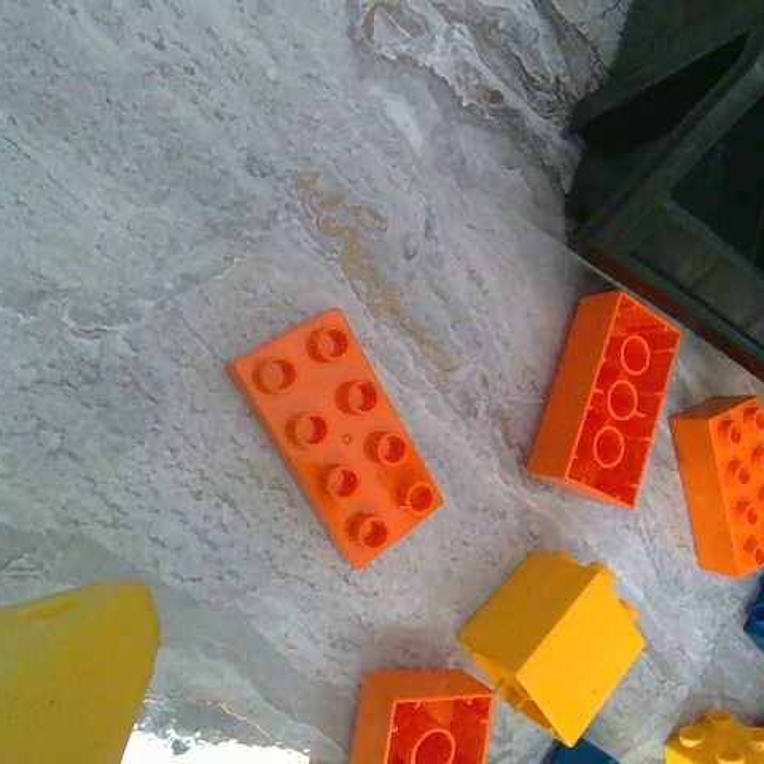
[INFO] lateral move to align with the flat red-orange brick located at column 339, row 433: 0.03 metres to the left.
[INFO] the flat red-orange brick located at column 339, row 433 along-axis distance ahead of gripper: 0.07 metres.
